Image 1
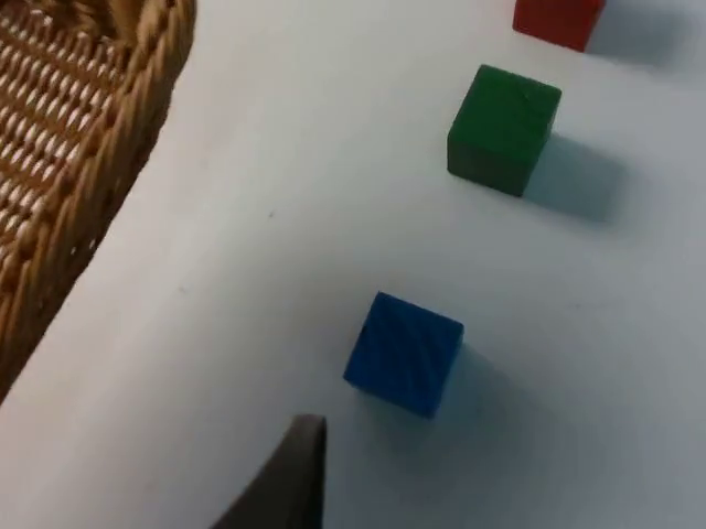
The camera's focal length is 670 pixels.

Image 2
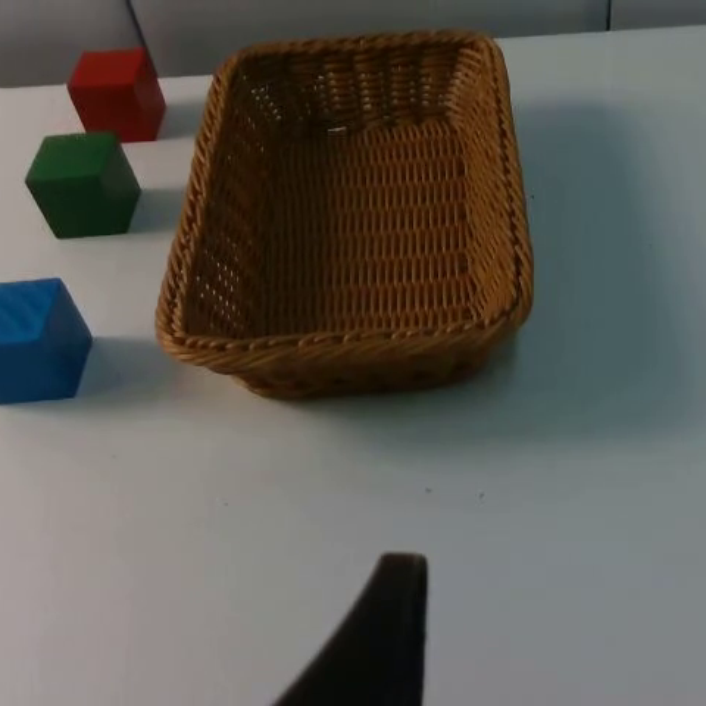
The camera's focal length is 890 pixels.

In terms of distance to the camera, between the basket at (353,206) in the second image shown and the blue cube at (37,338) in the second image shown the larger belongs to the basket.
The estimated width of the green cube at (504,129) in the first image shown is 5.3 cm.
